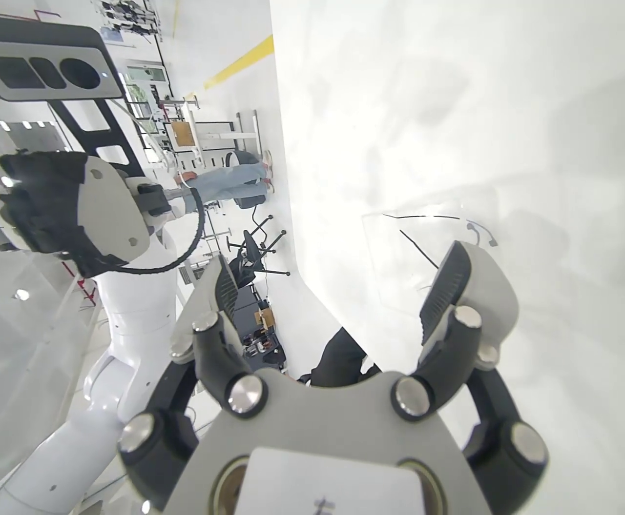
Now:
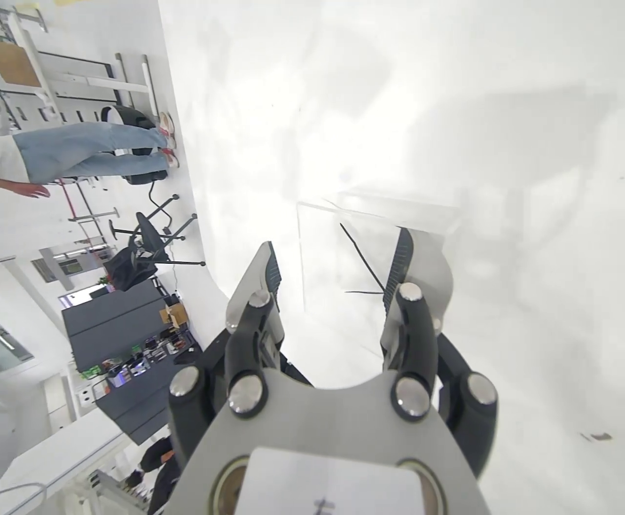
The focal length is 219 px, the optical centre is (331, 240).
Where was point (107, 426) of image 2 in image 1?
[214, 405]
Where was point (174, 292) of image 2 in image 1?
[265, 298]
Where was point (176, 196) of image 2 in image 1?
[270, 216]
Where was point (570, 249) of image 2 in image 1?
out of view
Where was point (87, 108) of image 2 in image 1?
[218, 155]
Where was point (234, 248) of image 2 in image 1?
[320, 249]
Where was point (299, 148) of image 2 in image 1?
[378, 157]
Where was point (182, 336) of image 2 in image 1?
[269, 338]
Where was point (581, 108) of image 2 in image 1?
out of view
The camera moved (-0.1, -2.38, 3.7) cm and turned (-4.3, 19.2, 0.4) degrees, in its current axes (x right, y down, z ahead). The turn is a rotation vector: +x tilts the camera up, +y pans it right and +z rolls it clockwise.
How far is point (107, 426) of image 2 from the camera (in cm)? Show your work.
Same point in image 1: (214, 405)
Lens distortion: small
Without the rotation = (214, 405) rotated by (4.3, -19.2, -0.4) degrees = (108, 423)
Parallax in y = 423 − 426 = -3 px, too small to triangulate
Depth ≈ 336.8 cm
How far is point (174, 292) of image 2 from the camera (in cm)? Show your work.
Same point in image 1: (265, 298)
Lens distortion: small
Without the rotation = (265, 298) rotated by (4.3, -19.2, -0.4) degrees = (175, 290)
Parallax in y = 290 − 292 = -2 px, too small to triangulate
Depth ≈ 372.9 cm
